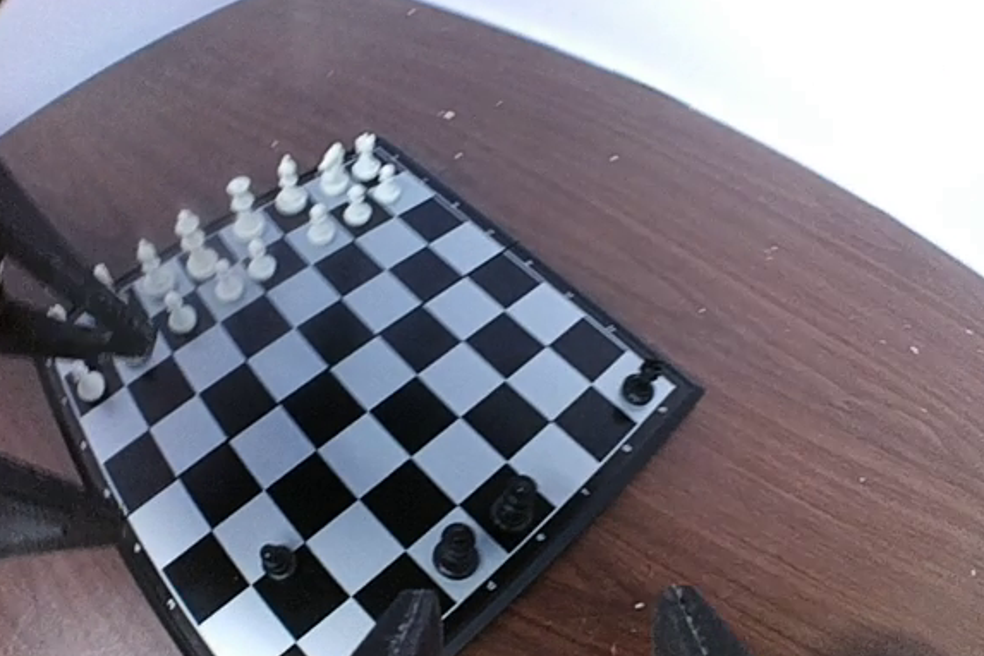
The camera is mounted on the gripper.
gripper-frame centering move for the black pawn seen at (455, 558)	left by 0.036 m, down by 0.096 m
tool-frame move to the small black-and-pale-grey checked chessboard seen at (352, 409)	left by 0.091 m, down by 0.066 m, forward by 0.163 m
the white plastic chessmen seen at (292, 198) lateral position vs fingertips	left by 0.156 m
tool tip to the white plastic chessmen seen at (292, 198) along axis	0.272 m
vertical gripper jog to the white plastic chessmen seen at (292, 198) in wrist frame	up by 0.014 m
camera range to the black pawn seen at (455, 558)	0.221 m
